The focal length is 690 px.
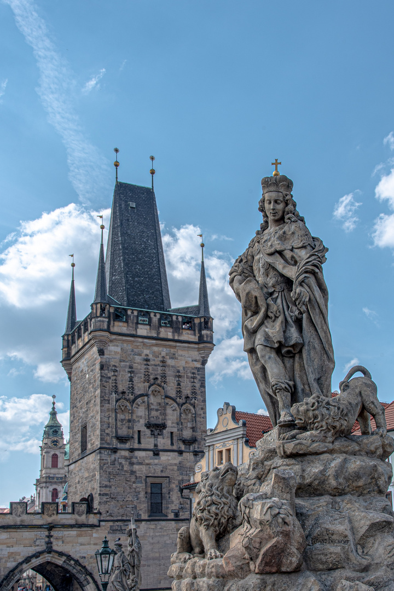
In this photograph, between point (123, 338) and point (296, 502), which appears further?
point (123, 338)

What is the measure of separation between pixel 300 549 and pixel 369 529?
43cm

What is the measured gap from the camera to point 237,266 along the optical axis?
551 centimetres

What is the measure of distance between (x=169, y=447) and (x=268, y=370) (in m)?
27.2

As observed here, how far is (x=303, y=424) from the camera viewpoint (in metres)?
4.43

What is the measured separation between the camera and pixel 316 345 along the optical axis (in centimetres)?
492

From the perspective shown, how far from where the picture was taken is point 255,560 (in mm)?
3650

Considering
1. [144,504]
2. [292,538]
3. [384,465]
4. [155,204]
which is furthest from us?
[155,204]

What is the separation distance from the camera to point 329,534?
3.79 metres

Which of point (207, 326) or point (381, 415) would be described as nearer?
point (381, 415)

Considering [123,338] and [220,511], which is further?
[123,338]

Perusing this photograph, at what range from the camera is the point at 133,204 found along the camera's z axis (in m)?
39.0

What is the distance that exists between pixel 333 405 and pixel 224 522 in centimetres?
100

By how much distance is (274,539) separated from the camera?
3604 millimetres

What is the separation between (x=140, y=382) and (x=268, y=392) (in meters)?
27.2

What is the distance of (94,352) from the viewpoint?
105 feet

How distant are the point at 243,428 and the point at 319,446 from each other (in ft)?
64.0

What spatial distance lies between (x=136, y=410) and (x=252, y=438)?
9.05 metres

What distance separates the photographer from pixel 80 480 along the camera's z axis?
32.2 meters

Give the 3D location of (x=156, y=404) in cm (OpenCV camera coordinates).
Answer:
(-187, 502, 3188)

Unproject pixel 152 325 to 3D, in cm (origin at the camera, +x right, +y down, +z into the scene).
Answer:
(-213, 143, 3316)

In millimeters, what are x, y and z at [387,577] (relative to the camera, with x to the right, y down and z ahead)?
(991, 1470, 3615)

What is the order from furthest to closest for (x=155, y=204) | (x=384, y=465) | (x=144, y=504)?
(x=155, y=204), (x=144, y=504), (x=384, y=465)
